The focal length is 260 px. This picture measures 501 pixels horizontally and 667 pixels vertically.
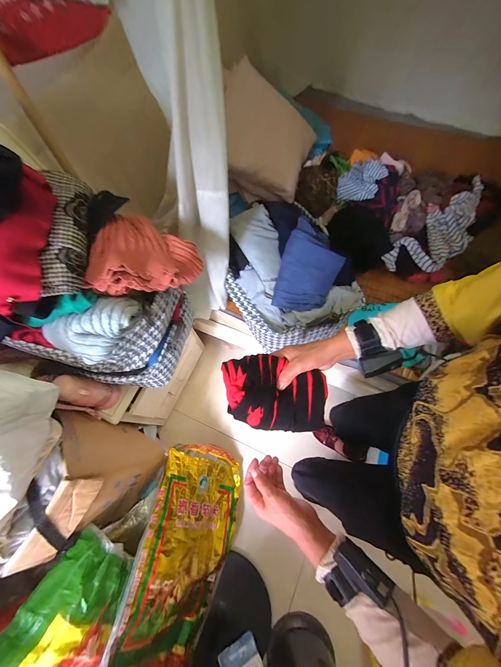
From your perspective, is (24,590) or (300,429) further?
(24,590)

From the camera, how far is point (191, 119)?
17.49 inches

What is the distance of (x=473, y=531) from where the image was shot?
214mm

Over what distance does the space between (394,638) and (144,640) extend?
2.774 ft

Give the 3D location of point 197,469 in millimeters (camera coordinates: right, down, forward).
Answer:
(-214, 549, 1037)

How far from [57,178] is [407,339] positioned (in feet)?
2.20

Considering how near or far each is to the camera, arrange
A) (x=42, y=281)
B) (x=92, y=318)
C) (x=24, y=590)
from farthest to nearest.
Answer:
(x=24, y=590) → (x=92, y=318) → (x=42, y=281)

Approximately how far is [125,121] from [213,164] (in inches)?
15.71

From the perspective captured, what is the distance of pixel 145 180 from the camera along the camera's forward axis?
84.1 centimetres

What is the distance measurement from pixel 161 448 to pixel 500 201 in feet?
5.55

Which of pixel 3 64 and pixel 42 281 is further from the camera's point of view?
pixel 3 64

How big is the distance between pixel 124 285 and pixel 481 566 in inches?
22.20

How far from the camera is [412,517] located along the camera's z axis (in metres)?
0.29

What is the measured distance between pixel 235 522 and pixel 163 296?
3.311 ft

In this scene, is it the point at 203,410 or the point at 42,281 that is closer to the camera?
the point at 42,281

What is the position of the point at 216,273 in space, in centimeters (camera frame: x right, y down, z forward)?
(-10.4, -18.1, 77.9)

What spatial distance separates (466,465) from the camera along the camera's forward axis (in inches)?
9.09

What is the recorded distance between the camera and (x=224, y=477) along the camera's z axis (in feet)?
3.70

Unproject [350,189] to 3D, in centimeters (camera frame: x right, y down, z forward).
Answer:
(39.3, -56.7, 100.8)

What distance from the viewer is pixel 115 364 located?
628mm

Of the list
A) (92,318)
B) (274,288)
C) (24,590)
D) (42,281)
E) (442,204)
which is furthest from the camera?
(442,204)

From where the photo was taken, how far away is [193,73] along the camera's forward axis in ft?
1.28

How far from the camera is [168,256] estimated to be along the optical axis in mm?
525
